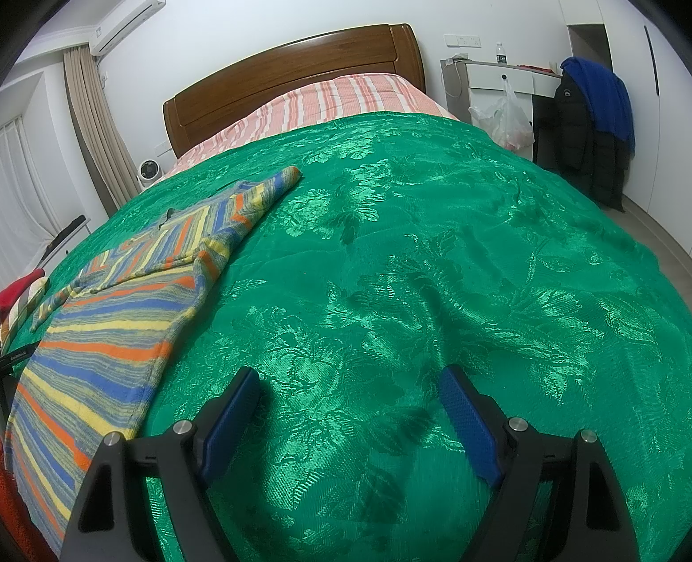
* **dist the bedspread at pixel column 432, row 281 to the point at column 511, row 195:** 125 mm.
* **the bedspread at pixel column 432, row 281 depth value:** 137 mm.
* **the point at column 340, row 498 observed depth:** 75 mm.
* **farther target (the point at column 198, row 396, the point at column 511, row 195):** The point at column 511, row 195.
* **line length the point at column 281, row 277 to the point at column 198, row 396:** 94 mm.
